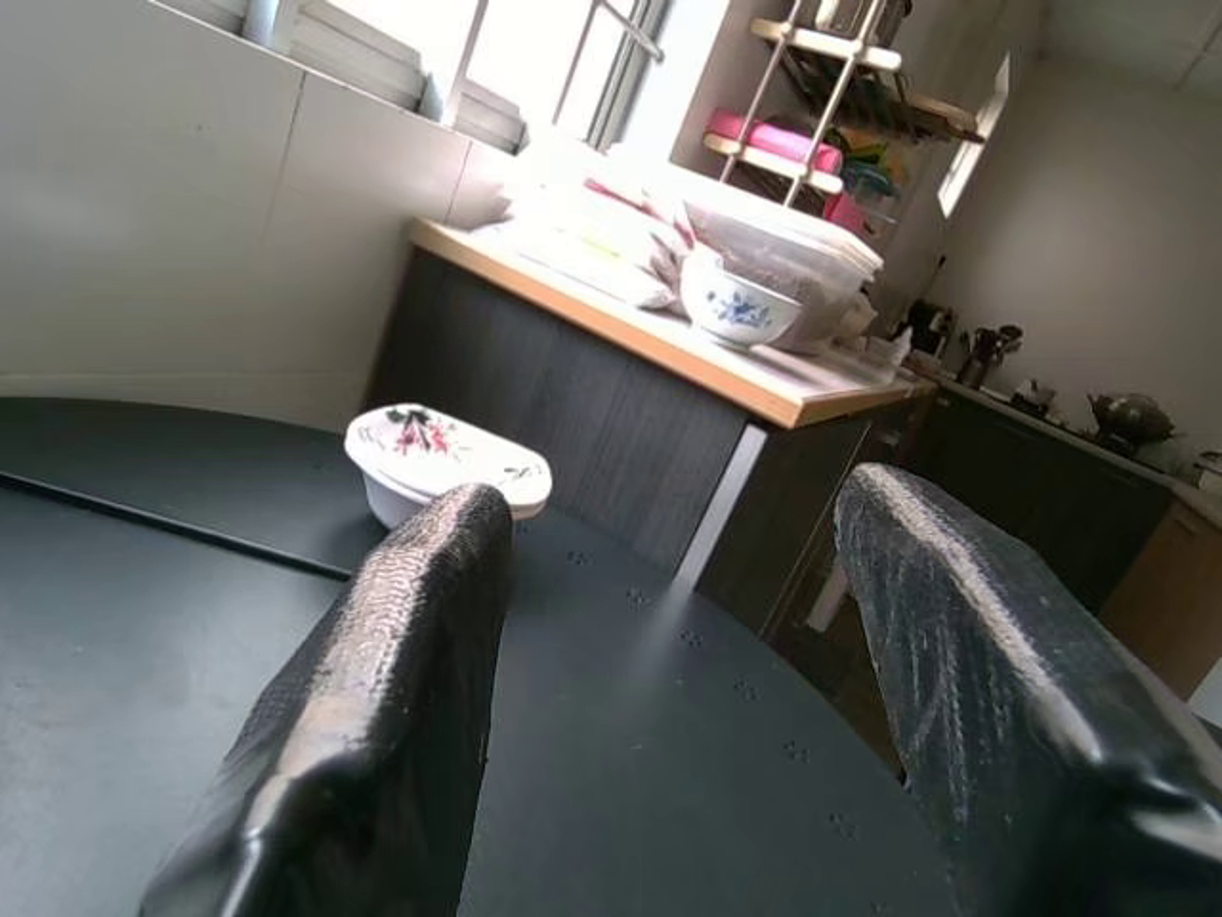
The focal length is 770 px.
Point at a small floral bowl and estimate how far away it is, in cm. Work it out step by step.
Location: (739, 314)
Opposite edges: (683, 281), (780, 334)
Size in the image = sqrt((780 - 683)^2 + (334 - 281)^2) = 111 px
Actual size ≈ 10.2 cm
Distance from the camera = focal length * actual size / size in the image = 770 * 10.2 / 111 = 70.8 cm
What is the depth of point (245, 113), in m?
0.552
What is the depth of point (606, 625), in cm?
51.5
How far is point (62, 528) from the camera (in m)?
0.391
